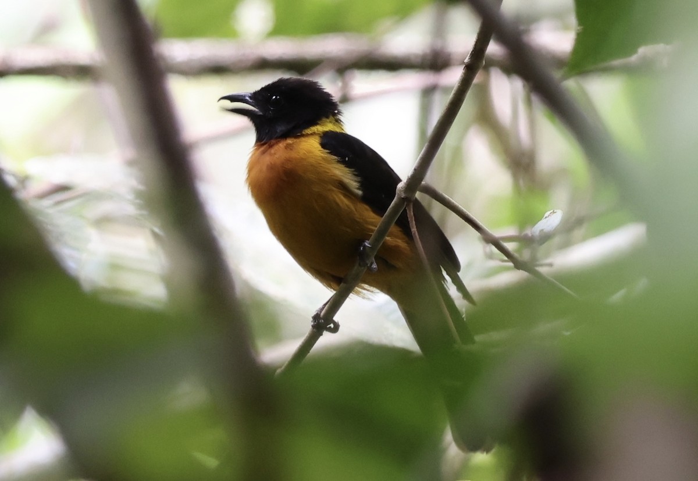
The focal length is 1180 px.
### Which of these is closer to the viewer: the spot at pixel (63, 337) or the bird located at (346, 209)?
the spot at pixel (63, 337)

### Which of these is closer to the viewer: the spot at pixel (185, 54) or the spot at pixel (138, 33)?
the spot at pixel (138, 33)

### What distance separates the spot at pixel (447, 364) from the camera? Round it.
24 centimetres

